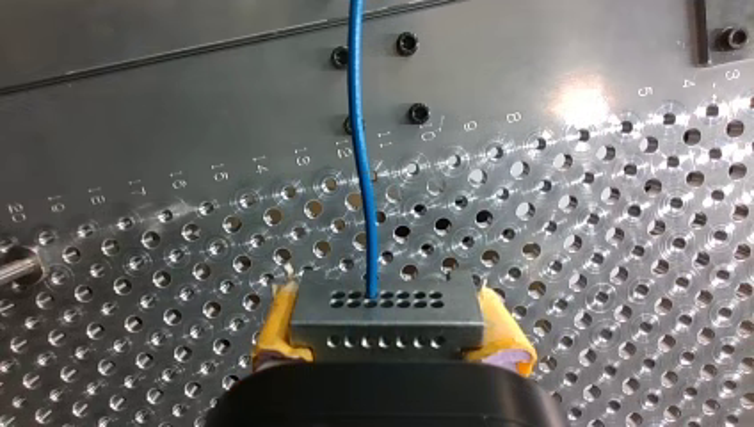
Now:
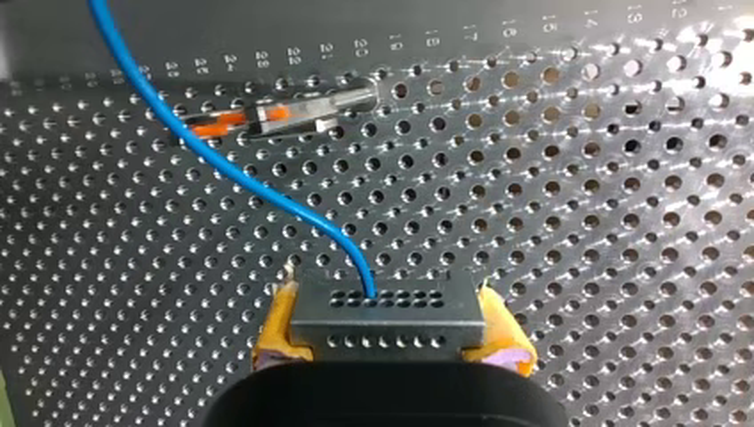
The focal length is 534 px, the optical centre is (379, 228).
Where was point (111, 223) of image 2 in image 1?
out of view
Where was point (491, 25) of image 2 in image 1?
[157, 178]
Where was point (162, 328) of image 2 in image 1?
out of view
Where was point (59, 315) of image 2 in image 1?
out of view
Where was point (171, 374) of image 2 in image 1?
out of view
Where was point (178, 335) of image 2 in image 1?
out of view
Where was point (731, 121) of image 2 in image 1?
[417, 252]
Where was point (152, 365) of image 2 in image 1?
out of view
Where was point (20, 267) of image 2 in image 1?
out of view
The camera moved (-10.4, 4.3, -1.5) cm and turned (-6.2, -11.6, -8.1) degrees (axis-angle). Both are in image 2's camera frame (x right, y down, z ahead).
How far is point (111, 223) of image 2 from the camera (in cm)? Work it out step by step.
Same point in image 1: out of view, so can't triangulate
Estimated depth ≈ 37.4 cm
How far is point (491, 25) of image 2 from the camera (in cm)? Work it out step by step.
Same point in image 1: (157, 178)
Lens distortion: small
With the camera's turn undone = (157, 178) rotated by (6.2, 11.6, 8.1) degrees = (285, 101)
Disparity in x = 285 - 491 = -206 px
Pixels from centre = 285 - 379 = -94 px
Depth = (focal length · move right - pixels from centre · move ahead) / disparity = (534 · (-10.4) - (-94) · (-1.5)) / (-206) = (-5553.6 - 141) / (-206) = -5694.6 / (-206) = 27.6 cm
